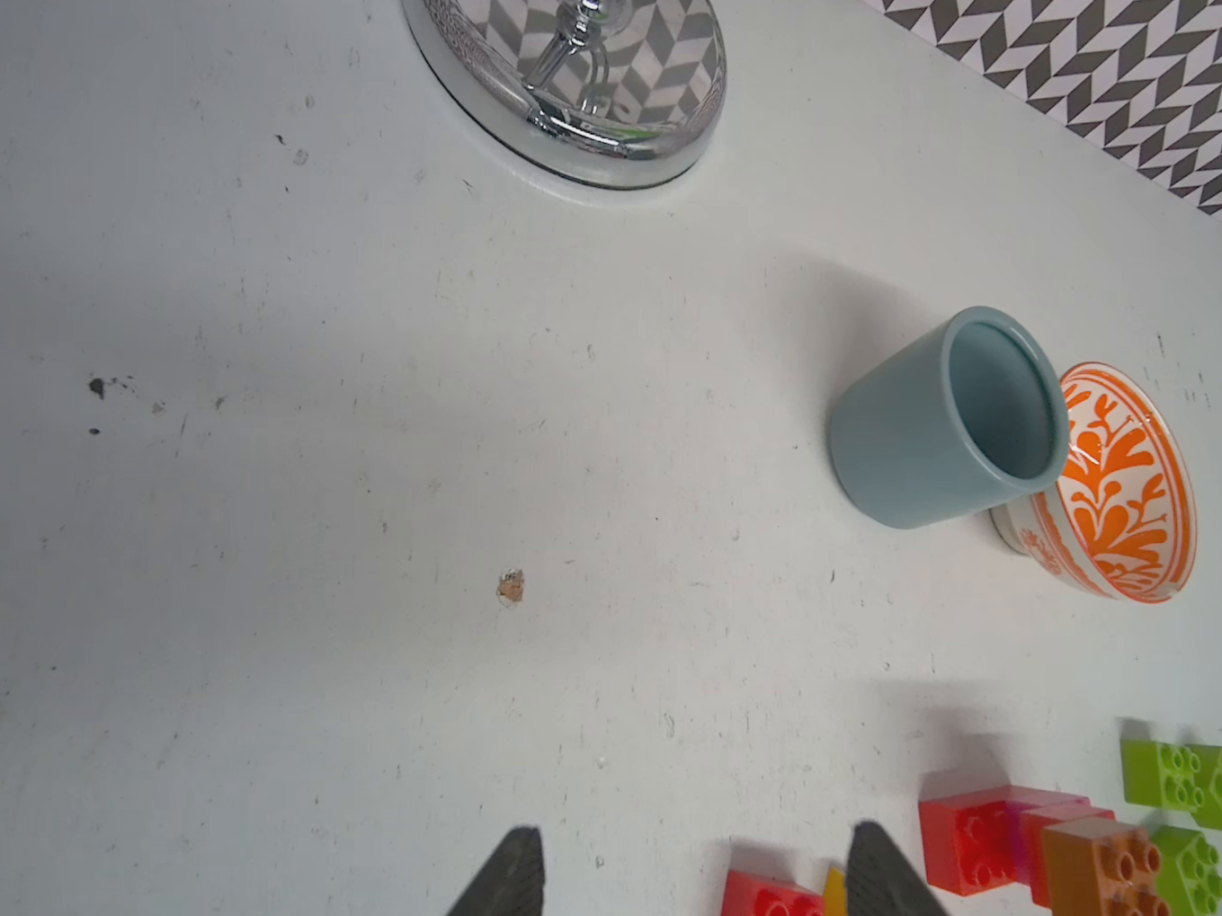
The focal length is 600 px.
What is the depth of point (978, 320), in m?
0.25
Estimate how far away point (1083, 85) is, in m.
0.47
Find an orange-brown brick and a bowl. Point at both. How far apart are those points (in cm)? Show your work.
Orange-brown brick: pixel (1101, 855), depth ≈ 21.2 cm
Bowl: pixel (1108, 529), depth ≈ 34.2 cm
Difference in the image plane ≈ 14.0 cm
Depth difference = 34.2 - 21.2 = 13.0 cm
Distance = √(difference in the image plane² + depth difference²) = √(14.0² + 13.0²) = 19.1 cm
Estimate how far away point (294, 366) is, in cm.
20.5
